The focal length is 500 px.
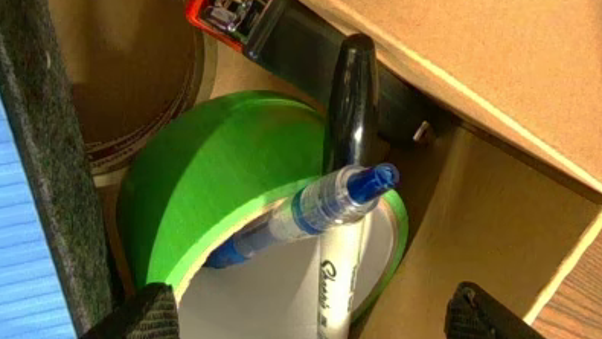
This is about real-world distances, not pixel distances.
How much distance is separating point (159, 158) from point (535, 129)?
10.7 cm

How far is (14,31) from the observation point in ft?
0.333

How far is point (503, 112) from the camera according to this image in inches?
4.32

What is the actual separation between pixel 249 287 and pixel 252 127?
0.070 meters

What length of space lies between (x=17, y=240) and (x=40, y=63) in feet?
0.132

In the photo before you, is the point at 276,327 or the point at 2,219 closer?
the point at 2,219

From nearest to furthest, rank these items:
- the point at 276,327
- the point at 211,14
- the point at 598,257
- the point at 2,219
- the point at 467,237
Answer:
the point at 2,219
the point at 211,14
the point at 467,237
the point at 276,327
the point at 598,257

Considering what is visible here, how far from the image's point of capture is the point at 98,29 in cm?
16.8

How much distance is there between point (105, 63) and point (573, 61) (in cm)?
14.7

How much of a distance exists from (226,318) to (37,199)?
0.297ft

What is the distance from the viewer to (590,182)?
0.415 ft

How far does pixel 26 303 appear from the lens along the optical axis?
0.387ft

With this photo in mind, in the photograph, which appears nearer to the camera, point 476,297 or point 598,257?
point 476,297

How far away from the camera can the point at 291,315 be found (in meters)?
0.191

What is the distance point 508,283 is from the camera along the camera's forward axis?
144mm

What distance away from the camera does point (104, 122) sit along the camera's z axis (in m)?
0.180

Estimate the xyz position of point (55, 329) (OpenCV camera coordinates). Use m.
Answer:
(-0.059, 0.038, 0.123)

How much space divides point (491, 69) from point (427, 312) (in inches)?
3.52

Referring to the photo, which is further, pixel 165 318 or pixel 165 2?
pixel 165 2

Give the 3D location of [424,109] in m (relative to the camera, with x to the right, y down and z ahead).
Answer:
(0.046, -0.023, 0.183)

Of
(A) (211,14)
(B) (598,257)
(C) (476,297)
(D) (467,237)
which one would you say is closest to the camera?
(C) (476,297)

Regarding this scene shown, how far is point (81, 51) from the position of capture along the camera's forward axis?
0.556 ft

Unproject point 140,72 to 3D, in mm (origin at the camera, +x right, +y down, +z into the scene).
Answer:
(-57, -35, 177)
